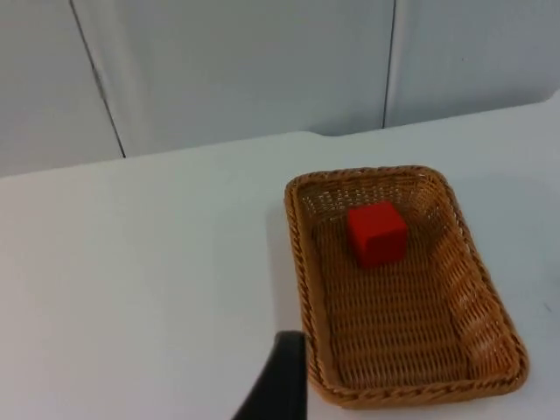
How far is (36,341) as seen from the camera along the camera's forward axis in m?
0.57

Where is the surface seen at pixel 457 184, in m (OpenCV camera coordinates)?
(0.230, -0.047, 0.715)

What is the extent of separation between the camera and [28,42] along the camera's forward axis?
64.1cm

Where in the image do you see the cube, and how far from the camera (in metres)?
(378, 232), 0.562 metres

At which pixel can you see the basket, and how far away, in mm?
(297,255), 549 mm

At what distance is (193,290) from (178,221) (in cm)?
11.6

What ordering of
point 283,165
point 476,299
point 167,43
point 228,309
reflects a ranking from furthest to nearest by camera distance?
point 283,165 > point 167,43 > point 228,309 > point 476,299

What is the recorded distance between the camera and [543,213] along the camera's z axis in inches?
26.27

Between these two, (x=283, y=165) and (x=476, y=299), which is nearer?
(x=476, y=299)

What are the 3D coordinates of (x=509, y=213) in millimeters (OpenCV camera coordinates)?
(280, -7, 670)

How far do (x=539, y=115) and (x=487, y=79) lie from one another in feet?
0.31

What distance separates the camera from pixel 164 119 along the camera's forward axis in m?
0.76

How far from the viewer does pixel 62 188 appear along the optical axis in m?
0.75

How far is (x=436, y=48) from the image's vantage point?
0.76 meters

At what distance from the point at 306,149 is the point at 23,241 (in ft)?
1.30

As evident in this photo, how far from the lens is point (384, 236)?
0.56m

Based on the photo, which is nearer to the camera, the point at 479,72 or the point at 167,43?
the point at 167,43

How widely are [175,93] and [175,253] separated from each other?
228 millimetres

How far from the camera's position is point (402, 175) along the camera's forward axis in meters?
0.64
